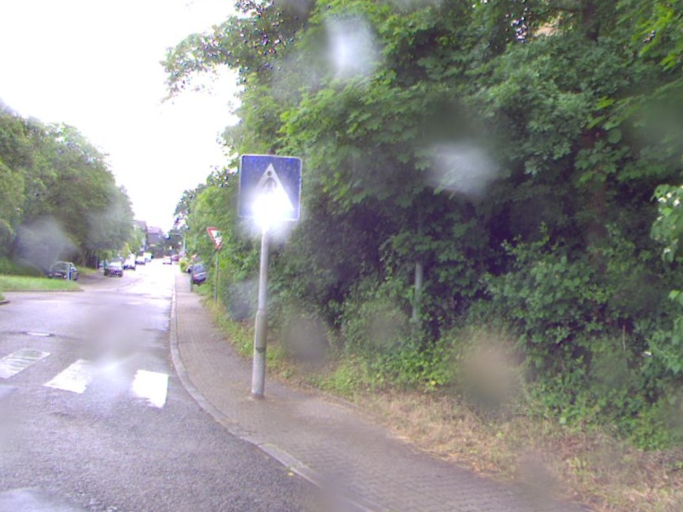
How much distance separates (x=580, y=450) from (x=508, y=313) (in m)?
2.72

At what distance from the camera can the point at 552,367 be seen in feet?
31.4

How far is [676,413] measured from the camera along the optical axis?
7.76 metres

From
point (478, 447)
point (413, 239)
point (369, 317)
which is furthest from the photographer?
point (369, 317)

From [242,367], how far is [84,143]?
2293 inches

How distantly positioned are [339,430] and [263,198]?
350 centimetres

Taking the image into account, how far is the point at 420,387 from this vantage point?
1066cm

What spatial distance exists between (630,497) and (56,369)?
29.4 feet

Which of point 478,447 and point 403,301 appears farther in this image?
point 403,301

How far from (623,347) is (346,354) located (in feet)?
17.0

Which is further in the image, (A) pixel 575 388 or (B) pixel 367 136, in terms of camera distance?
(B) pixel 367 136

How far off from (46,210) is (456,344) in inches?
2431

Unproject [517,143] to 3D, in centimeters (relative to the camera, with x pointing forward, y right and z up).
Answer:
(859, 181, 111)

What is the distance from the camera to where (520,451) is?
8.06m

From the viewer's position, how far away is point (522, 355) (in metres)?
9.69

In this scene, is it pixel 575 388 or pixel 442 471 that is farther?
pixel 575 388

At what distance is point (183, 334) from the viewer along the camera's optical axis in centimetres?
2190

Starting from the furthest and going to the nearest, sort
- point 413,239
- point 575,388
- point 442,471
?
point 413,239, point 575,388, point 442,471

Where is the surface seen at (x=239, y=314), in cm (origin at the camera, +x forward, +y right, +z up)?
(2219, -264, -151)

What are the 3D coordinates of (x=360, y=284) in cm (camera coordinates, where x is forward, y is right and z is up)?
(1315, 31, -44)

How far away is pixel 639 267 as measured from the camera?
8.42 metres

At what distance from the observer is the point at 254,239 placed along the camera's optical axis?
16.2 meters

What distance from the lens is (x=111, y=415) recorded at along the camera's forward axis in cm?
931
